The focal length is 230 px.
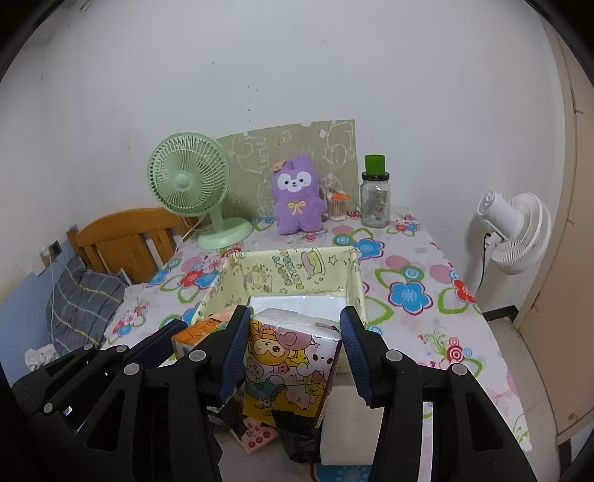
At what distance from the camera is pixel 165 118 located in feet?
1.880

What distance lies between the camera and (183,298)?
0.435 meters

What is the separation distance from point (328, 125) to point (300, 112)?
0.087 metres

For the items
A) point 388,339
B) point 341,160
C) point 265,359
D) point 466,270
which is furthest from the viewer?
point 466,270

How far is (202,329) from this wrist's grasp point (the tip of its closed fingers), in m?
0.060

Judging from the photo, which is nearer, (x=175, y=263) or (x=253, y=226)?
(x=175, y=263)

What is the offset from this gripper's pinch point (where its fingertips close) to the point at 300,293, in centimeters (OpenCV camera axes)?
(0.8, 2.9, 24.5)

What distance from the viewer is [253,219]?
0.739 m

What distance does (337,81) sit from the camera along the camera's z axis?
0.500m

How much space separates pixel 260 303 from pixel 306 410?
0.925 feet

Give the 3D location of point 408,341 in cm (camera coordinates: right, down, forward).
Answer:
(16.0, 12.4, 27.9)

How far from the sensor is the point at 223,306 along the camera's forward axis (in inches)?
11.99

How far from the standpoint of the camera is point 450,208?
653mm

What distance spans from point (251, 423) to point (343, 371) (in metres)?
0.129

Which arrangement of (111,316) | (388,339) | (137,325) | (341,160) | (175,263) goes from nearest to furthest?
(388,339), (137,325), (175,263), (341,160), (111,316)

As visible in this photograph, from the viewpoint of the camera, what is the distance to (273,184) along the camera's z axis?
2.017 ft

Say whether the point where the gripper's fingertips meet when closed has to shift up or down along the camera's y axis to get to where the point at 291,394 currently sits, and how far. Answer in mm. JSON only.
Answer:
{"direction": "down", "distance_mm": 39}

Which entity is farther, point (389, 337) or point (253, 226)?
point (253, 226)

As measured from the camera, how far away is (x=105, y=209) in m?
0.762

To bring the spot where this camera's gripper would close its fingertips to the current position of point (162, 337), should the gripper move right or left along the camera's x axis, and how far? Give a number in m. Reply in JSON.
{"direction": "left", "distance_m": 0.079}

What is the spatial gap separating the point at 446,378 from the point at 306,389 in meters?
0.071

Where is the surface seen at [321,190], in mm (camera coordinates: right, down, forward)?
(79, -192, 672)

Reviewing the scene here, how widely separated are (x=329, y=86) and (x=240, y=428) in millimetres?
756

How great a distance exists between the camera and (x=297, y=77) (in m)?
0.503

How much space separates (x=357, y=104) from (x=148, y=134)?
0.695 metres

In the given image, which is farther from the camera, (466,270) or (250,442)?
(466,270)

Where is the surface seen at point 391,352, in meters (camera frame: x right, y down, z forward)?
(0.037, 0.037, 0.076)
